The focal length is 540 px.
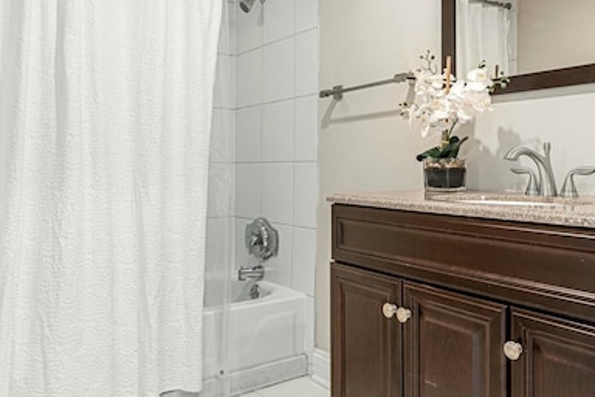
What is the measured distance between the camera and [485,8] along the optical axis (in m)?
1.82

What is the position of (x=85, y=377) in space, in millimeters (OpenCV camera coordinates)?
(-774, 658, 2082)

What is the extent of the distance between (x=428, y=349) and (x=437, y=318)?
3.7 inches

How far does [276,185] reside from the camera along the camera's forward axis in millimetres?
3017

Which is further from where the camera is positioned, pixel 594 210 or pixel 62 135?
pixel 62 135

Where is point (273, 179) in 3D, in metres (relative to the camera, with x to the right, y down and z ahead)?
(-0.13, -0.11, 3.04)

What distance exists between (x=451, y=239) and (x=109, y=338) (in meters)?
1.41

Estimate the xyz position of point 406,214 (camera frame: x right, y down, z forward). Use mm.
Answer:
(305, 44, 1484)

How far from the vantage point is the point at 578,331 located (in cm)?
109

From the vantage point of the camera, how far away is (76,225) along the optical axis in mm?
2030

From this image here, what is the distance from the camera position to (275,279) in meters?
3.00

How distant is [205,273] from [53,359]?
2.06ft

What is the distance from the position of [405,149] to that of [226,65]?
2.79ft

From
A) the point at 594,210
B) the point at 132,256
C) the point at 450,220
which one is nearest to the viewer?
the point at 594,210

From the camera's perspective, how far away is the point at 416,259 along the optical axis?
1.46 metres

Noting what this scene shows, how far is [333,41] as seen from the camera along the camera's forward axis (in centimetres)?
257

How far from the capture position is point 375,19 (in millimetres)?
2306

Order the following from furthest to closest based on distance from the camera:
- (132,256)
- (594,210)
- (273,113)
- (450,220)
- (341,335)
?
(273,113), (132,256), (341,335), (450,220), (594,210)

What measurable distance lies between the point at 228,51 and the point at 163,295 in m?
1.06

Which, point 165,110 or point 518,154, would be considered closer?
point 518,154

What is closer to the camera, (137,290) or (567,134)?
(567,134)

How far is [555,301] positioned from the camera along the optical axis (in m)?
1.13

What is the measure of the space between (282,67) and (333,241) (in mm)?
1446
